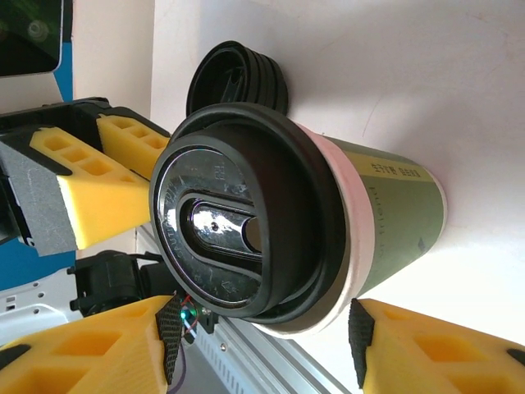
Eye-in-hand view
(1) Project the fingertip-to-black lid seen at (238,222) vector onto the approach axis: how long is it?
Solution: 0.8 inches
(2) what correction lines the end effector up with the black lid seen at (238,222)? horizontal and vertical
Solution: left by 0.3 inches; up by 0.7 inches
